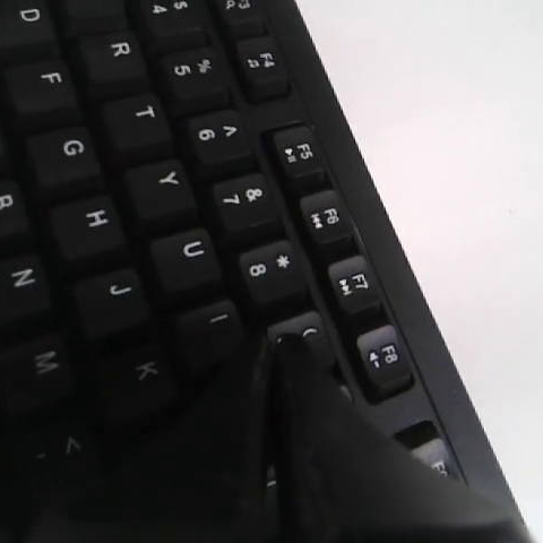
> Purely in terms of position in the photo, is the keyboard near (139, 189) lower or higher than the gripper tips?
Higher
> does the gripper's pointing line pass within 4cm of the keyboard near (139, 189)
No
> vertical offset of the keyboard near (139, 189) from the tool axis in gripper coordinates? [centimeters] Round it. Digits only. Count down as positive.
-4
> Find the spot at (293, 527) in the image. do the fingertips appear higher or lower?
Higher
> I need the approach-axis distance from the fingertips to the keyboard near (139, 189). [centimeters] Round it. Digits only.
3
